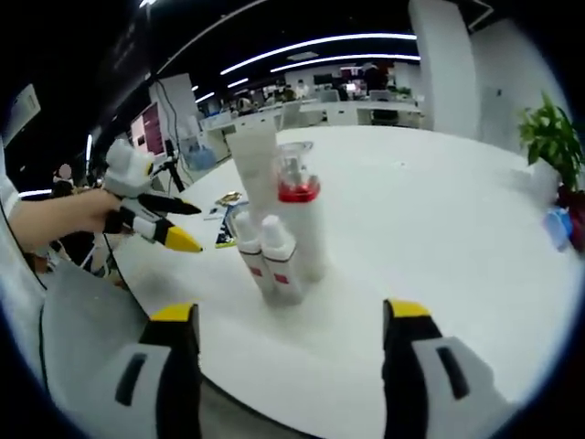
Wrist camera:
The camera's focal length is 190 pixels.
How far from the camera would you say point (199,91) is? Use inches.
Roughly 157.9 inches.
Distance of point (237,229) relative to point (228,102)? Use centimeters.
Roughly 583.6 centimeters.
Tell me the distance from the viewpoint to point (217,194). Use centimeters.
Roughly 53.5 centimeters.
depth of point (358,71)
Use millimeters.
Roughly 3365 millimeters.
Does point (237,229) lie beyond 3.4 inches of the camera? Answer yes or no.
Yes.
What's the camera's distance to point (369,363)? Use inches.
Roughly 5.4 inches.
